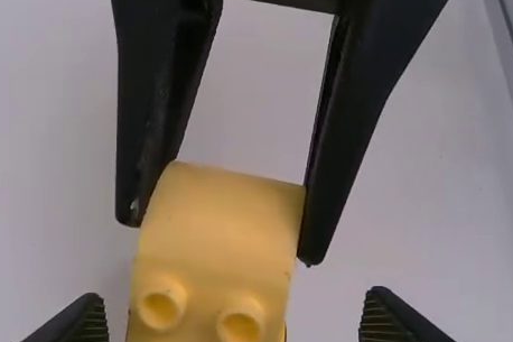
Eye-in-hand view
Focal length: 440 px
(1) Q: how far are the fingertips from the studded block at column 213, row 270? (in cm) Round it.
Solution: About 2 cm straight-line.
